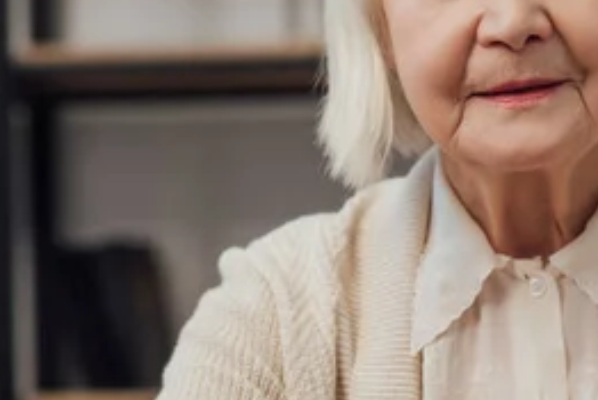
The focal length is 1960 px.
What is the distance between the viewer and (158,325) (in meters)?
3.15

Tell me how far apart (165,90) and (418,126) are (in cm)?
164

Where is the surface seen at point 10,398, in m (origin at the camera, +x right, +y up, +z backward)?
(-0.43, -0.29, -2.93)

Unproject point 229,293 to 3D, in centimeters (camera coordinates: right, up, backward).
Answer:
(-5, -7, -156)

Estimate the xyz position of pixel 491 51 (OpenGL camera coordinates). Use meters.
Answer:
(0.14, 0.11, -1.42)

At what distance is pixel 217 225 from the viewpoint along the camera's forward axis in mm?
3316

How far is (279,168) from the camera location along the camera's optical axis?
3.31 m

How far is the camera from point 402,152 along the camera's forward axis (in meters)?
1.63

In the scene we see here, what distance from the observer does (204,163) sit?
10.9 ft

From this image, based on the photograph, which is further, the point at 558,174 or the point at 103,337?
the point at 103,337

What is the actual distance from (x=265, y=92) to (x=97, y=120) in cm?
31

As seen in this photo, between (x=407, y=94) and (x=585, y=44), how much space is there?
0.15m

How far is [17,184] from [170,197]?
280 mm

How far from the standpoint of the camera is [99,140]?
10.9 ft

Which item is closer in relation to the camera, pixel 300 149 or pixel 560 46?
pixel 560 46

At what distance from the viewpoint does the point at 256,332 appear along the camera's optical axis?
1522mm

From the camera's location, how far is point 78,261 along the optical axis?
313cm

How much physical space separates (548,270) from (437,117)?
0.57ft

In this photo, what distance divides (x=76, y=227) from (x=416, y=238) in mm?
1820

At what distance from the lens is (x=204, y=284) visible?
331 cm

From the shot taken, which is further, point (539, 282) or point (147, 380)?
point (147, 380)
